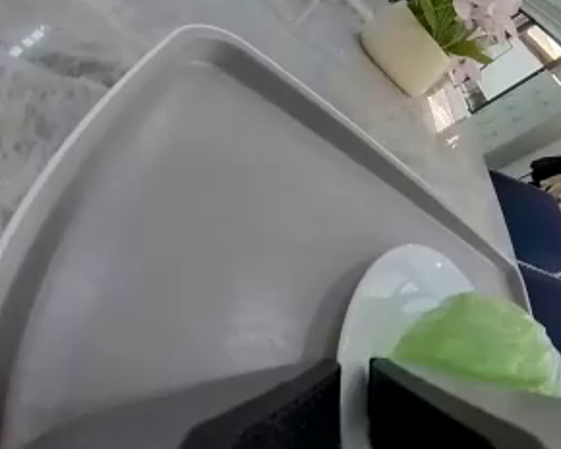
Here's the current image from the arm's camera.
[request] For this image, determine the depth of point x=500, y=120.
[reply] 300.9 centimetres
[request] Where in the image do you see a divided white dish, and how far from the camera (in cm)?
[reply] divided white dish not found
[request] please estimate depth for point x=480, y=0
[reply] 21.6 centimetres
[request] Give me the range from the camera to the dish near x=397, y=304.
[reply] 12.1 centimetres
